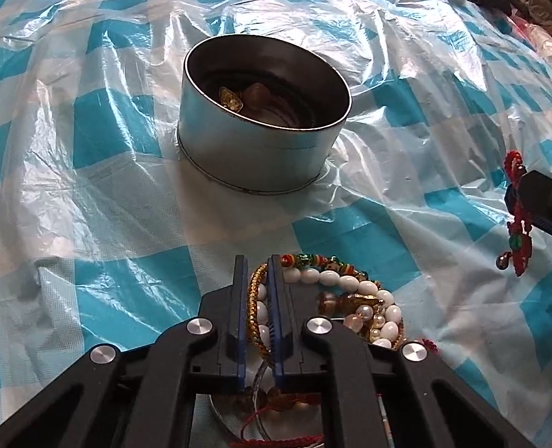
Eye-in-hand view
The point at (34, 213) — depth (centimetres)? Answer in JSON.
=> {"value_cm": 11.8}
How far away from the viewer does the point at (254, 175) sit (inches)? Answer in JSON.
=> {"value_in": 6.3}
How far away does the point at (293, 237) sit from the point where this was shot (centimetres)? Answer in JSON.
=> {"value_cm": 16.0}
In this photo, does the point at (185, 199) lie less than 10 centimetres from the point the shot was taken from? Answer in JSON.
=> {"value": false}
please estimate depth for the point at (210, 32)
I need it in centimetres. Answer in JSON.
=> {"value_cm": 23.0}
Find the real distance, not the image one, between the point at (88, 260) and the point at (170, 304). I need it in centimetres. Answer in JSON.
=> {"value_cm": 4.3}
